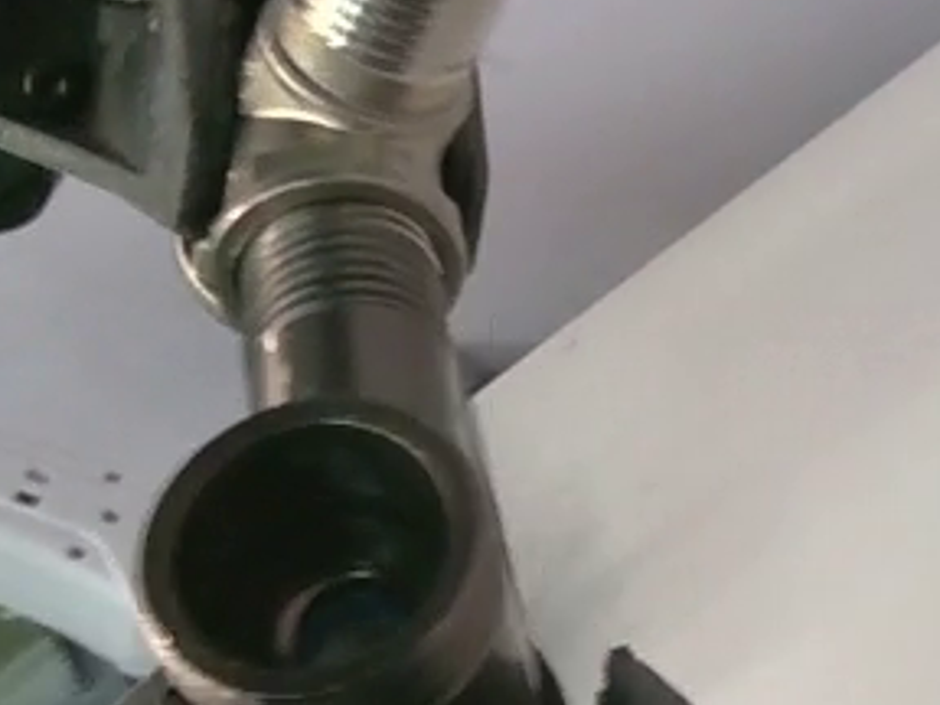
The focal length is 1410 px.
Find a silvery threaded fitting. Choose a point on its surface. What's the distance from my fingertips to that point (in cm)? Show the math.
Where the fingertips would meet: pixel (407, 683), depth ≈ 14.9 cm
Silvery threaded fitting: pixel (357, 79), depth ≈ 13.3 cm
Ahead = object depth − fingertip depth = 13.3 − 14.9 = -1.6 cm
Right of the fingertips ≈ -0.5 cm
Down from the fingertips ≈ -5.9 cm
Distance = √(ahead² + right² + down²) = √((-1.6)² + (-0.5)² + (-5.9)²) = 6.1 cm
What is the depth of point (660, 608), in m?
0.57
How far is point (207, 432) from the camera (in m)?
0.84
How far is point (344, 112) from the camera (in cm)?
13.6
